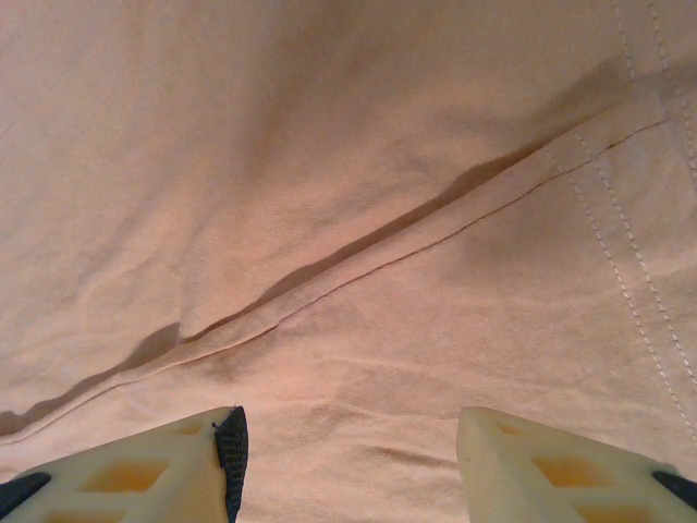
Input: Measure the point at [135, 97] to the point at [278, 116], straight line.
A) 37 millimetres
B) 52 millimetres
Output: B
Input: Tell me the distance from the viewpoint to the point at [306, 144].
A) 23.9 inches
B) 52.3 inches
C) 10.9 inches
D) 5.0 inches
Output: D
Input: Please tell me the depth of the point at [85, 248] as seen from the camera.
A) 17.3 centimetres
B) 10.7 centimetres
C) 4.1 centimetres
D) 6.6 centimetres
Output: A
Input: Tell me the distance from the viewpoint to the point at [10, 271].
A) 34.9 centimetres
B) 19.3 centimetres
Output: B
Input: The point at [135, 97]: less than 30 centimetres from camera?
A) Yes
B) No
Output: A
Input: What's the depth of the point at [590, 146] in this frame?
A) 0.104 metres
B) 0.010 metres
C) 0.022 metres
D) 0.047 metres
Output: A
